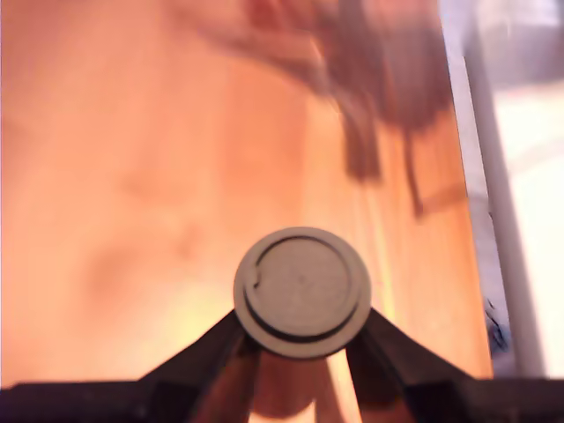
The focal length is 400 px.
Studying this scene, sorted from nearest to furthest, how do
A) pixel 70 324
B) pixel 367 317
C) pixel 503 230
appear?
pixel 367 317
pixel 70 324
pixel 503 230

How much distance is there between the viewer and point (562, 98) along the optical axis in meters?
0.237

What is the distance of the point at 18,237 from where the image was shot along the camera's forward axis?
180 millimetres

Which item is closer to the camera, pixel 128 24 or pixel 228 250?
pixel 228 250

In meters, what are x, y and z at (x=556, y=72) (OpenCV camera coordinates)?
(0.170, -0.086, 0.247)

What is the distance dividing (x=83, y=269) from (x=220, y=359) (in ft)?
0.376

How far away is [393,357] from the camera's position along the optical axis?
0.086 meters

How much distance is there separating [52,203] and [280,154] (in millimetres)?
114

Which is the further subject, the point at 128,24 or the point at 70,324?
the point at 128,24

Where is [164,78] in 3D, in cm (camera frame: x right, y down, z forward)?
(-6.7, -7.7, 23.2)

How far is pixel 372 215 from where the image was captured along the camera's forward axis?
0.204 meters

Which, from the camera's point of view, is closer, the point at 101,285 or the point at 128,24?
the point at 101,285

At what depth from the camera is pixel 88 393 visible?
57mm

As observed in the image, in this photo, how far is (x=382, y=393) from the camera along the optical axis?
3.47 inches

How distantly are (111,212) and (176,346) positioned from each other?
0.071 metres

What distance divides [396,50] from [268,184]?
0.137 meters

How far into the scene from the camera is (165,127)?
0.711 feet

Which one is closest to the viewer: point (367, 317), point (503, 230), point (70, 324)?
point (367, 317)

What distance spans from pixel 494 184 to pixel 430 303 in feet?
0.273

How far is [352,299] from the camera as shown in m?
0.097

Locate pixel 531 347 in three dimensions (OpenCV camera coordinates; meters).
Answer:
(0.112, 0.061, 0.180)

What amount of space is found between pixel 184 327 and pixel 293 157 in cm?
10.3

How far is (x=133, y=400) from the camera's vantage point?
0.183ft
